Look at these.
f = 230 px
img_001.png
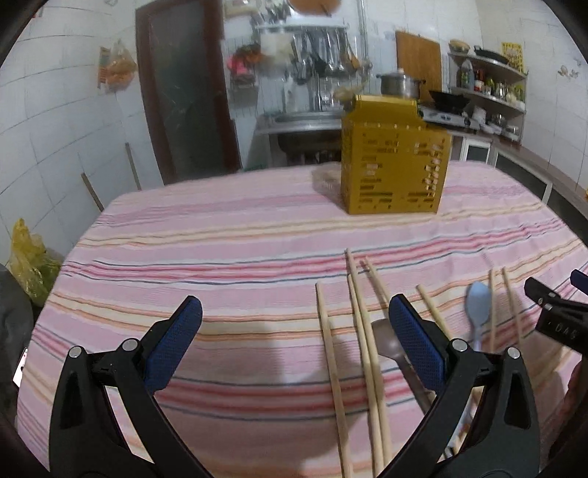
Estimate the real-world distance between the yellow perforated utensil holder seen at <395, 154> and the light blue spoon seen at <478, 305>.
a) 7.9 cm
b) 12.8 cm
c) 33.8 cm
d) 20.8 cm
d)
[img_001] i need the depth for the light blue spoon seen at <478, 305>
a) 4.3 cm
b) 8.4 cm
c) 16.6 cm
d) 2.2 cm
c)
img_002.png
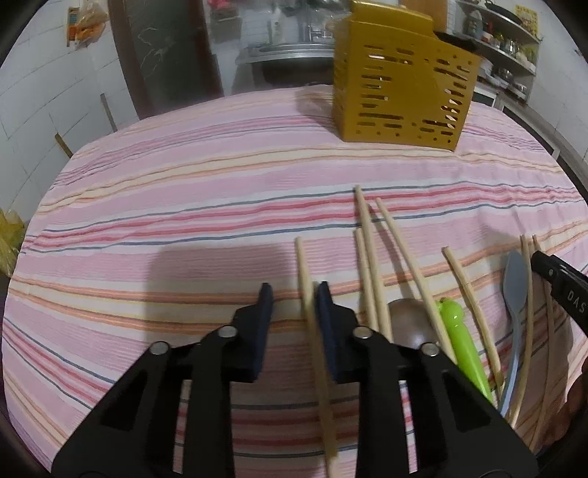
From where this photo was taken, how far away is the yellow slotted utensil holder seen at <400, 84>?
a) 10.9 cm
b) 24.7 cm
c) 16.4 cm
c)
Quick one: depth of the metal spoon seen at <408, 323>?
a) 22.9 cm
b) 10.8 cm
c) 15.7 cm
b)
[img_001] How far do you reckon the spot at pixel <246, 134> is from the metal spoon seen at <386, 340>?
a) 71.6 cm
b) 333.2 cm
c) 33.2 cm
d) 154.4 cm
d)
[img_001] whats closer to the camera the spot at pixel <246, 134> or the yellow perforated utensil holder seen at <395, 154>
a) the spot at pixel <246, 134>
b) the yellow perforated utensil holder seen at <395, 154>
b)
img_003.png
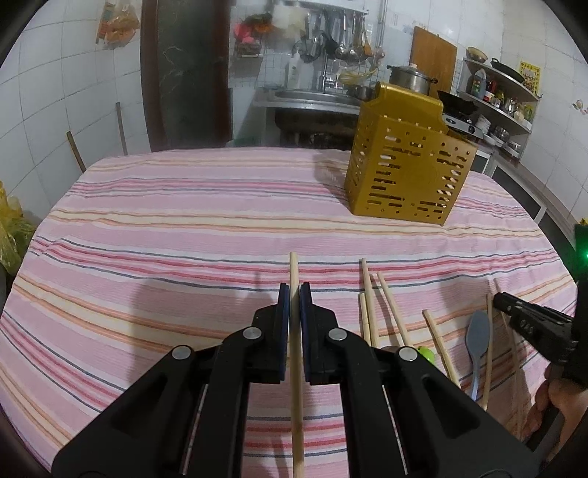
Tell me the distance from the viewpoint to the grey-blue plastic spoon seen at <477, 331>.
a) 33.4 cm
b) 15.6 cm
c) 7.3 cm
b)
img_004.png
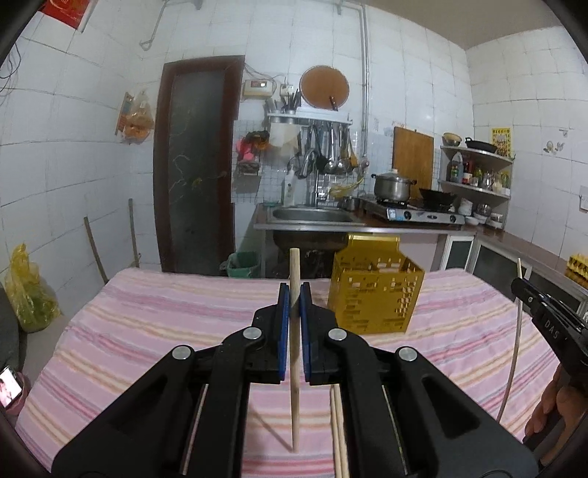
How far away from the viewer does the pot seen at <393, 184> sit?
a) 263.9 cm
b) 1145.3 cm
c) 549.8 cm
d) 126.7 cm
d)
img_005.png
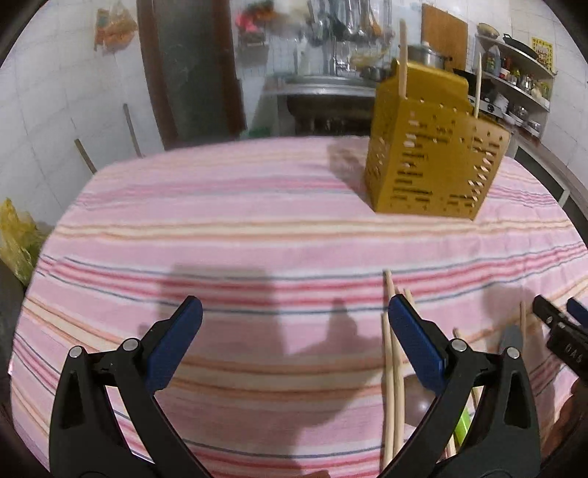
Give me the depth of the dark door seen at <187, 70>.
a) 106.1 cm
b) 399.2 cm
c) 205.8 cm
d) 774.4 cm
a)
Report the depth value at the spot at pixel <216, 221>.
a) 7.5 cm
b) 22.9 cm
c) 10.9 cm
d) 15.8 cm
b)
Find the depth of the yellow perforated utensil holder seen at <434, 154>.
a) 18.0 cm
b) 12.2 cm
a)
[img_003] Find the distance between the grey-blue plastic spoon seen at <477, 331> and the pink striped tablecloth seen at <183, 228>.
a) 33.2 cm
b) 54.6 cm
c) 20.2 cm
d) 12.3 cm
a)
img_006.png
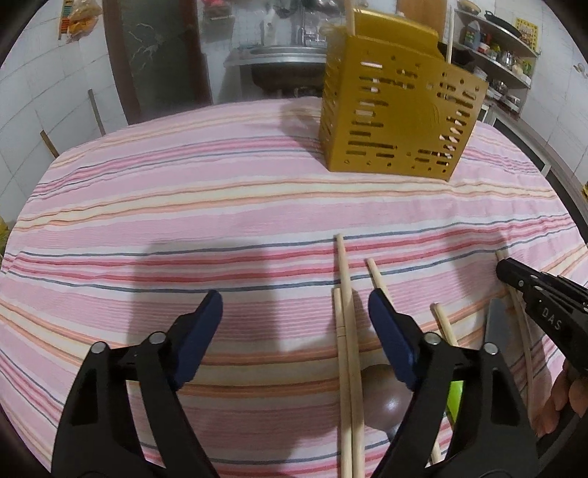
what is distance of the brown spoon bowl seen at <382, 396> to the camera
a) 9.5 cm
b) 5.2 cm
a)
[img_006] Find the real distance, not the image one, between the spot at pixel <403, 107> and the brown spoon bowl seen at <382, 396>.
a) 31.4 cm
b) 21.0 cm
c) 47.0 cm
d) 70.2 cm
b)
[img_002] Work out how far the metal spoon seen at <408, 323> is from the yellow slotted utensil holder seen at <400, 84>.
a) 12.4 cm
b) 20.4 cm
b)
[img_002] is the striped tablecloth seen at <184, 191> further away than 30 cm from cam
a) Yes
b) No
b)
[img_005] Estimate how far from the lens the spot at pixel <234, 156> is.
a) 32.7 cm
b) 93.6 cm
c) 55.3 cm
a)
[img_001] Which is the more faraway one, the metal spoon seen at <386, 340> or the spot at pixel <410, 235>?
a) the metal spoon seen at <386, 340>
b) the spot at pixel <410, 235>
b)
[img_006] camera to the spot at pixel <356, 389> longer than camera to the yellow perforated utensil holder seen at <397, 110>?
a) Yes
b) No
b)
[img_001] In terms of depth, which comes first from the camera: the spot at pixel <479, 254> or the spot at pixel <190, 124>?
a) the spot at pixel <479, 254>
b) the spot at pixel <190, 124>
a)
